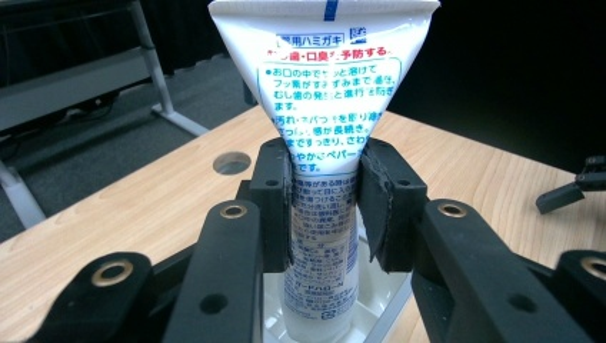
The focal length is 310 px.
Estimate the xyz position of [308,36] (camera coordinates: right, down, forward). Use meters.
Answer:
(0.002, -0.039, 0.090)

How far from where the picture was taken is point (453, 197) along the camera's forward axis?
0.36 m

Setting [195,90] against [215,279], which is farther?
[195,90]

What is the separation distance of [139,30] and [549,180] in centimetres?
163.1

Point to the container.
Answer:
(389, 306)

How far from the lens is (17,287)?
0.908 ft

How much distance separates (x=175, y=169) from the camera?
40.6 cm

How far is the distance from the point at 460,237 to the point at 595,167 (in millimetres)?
364

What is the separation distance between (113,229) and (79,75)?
1.40m

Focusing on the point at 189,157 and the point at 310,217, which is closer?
the point at 310,217

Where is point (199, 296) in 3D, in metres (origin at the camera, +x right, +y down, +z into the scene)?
(-0.017, 0.021, 0.052)

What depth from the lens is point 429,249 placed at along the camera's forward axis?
75 mm

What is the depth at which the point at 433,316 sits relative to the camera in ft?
0.23

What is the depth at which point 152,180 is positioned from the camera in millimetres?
388

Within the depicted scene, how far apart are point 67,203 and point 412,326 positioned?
4.778 feet

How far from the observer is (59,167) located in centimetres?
143.3

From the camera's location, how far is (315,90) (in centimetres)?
9.4

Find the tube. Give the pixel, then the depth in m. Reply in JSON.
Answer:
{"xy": [325, 107], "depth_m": 0.095}

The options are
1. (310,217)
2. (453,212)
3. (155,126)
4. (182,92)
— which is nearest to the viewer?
(453,212)
